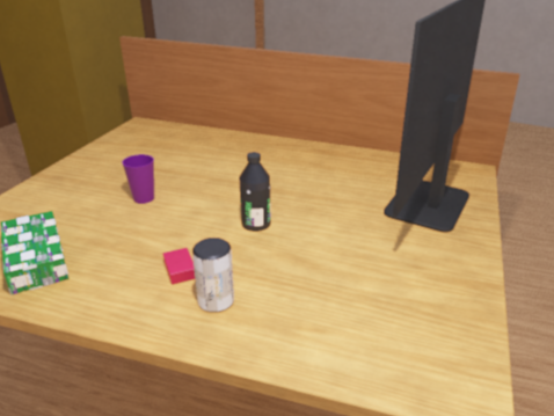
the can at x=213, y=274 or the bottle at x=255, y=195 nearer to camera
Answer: can
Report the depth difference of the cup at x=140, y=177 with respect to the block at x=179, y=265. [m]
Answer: 0.22
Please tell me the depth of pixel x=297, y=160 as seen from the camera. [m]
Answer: 1.46
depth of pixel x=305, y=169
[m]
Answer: 1.41
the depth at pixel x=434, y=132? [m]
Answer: 1.07
